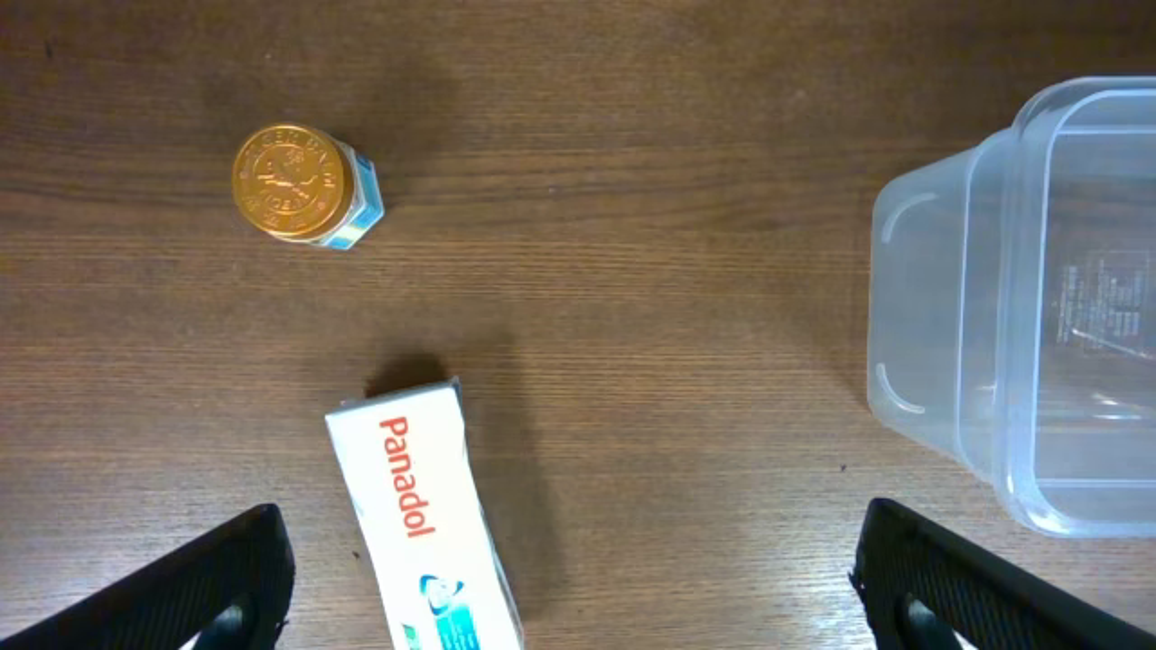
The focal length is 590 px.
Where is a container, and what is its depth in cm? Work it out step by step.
Location: (1014, 343)
Edges: (1011, 125), (1011, 515)
Span in pixels = 515 - 125 = 390 px
True span: about 11.4 cm
Distance = focal length * true span / span in pixels = 590 * 11.4 / 390 = 17.2 cm
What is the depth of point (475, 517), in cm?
23.0
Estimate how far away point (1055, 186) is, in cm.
26.6
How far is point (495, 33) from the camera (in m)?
0.248
